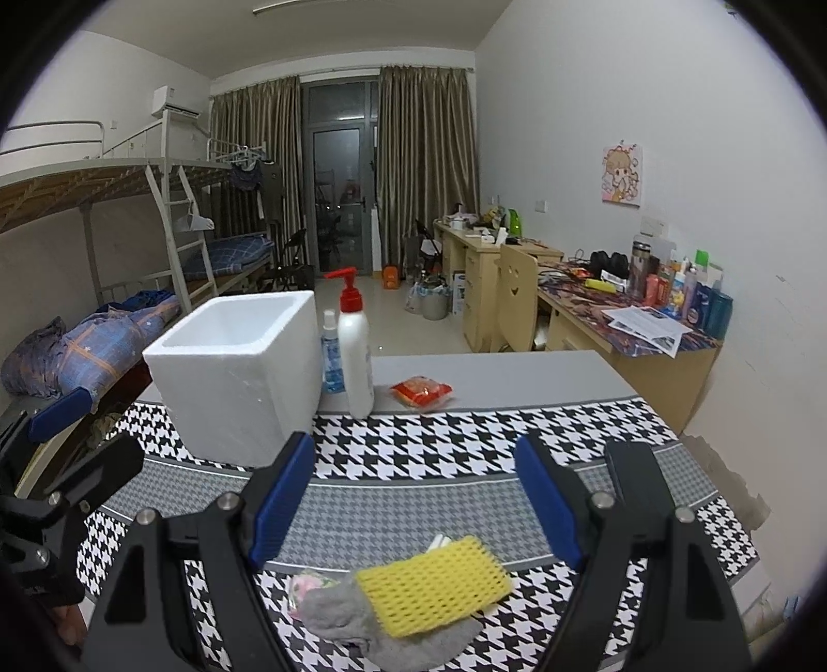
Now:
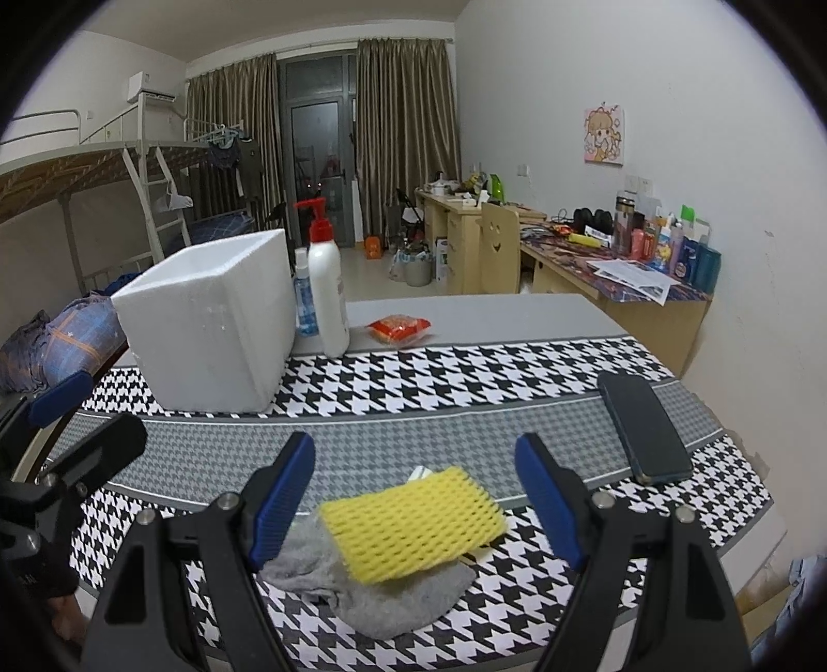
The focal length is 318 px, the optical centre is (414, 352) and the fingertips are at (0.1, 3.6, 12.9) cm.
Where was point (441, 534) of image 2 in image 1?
[458, 596]
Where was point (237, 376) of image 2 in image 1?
[271, 440]
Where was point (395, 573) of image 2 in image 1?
[419, 629]
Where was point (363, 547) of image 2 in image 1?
[394, 609]
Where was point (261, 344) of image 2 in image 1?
[292, 409]
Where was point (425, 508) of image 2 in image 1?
[445, 575]
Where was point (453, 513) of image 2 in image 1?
[468, 579]
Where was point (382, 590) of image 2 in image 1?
[405, 639]
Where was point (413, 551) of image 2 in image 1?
[435, 611]
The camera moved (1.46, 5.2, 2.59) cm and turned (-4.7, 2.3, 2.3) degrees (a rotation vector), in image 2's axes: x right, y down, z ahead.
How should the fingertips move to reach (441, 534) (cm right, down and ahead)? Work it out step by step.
Same point in image 1: (458, 596)
Lens distortion: too large to triangulate
Depth ≈ 16.8 cm
Right of the camera ≈ 1.7 cm
Down from the camera ≈ 10.9 cm
From the fingertips = (right, down, depth) - fingertips = (1.7, 10.9, 16.8) - (0.1, 3.6, 12.9) = (1.6, 7.3, 3.9) cm
Between the fingers? no
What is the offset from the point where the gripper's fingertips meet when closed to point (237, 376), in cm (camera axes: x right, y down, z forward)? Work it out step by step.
Same point in image 1: (271, 440)
Lens distortion: too large to triangulate
Depth ≈ 28.4 cm
Right of the camera ≈ -17.8 cm
Down from the camera ≈ 2.4 cm
From the fingertips = (right, down, depth) - fingertips = (-17.8, 2.4, 28.4) - (0.1, 3.6, 12.9) = (-17.9, -1.2, 15.5) cm
Between the fingers? no
